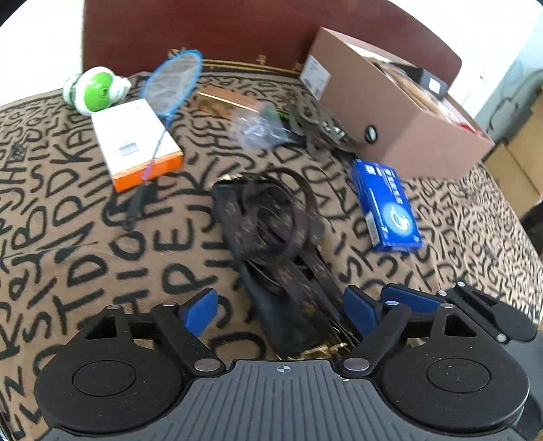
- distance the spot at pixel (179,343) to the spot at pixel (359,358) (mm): 54
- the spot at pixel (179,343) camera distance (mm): 68
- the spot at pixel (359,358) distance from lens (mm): 62
